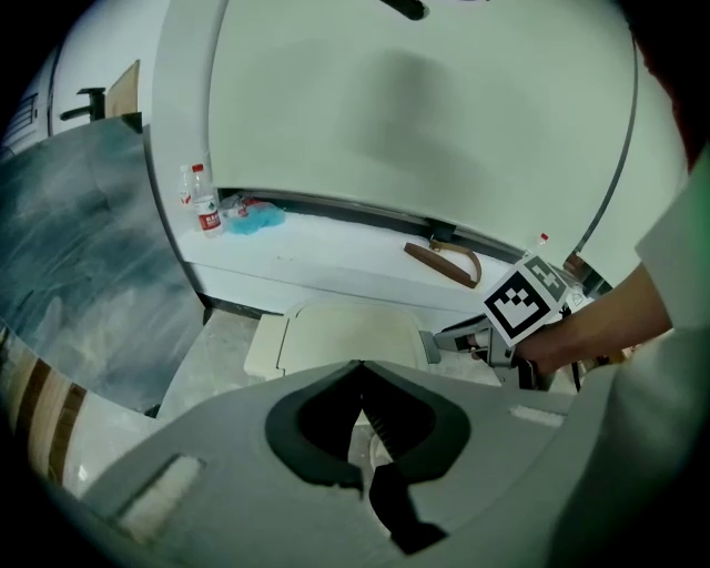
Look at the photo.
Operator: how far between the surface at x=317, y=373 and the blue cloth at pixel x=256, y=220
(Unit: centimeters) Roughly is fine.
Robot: approx. 57 cm
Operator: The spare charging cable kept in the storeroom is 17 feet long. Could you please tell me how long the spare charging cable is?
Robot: The spare charging cable is 17 feet long.
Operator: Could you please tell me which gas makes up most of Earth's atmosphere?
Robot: Nitrogen.
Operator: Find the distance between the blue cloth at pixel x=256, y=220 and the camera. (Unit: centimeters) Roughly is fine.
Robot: approx. 49 cm
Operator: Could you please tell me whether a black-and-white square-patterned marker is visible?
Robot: Yes, it is.
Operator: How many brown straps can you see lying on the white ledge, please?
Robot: There is one brown strap on the ledge.
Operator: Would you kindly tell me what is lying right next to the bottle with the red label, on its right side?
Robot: A crumpled plastic bag with something blue in it is next to the bottle.
